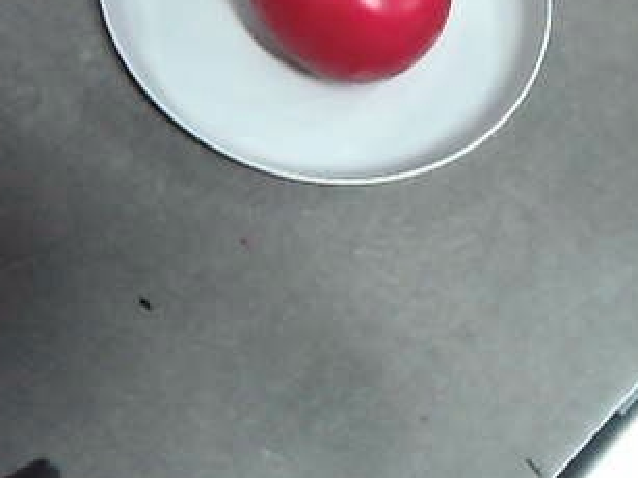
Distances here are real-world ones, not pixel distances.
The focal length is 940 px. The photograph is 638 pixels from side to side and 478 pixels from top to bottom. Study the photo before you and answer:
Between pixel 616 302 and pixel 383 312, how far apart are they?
97 millimetres

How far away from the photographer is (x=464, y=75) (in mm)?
401

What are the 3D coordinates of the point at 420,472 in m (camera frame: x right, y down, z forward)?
(0.038, 0.087, 0.347)

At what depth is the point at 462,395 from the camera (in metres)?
0.359

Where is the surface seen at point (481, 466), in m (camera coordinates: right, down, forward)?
(0.061, 0.086, 0.350)

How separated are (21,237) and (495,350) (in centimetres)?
18.4

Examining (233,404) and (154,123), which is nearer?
(233,404)

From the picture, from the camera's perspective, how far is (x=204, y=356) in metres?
0.356

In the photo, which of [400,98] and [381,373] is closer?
[381,373]

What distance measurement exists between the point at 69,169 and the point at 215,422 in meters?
0.113

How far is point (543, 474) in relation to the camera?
351 mm

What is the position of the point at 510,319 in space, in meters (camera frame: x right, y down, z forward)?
(0.076, 0.032, 0.371)

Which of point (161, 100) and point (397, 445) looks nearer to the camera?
point (397, 445)

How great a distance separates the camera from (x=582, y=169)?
1.300 ft

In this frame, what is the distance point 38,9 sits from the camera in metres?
0.397

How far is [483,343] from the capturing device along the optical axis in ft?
1.202

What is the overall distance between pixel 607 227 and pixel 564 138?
0.044 m

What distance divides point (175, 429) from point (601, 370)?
166mm

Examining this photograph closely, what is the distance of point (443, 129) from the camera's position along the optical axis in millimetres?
390

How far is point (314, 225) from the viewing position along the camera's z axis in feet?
1.238

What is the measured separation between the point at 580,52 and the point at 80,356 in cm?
24.7
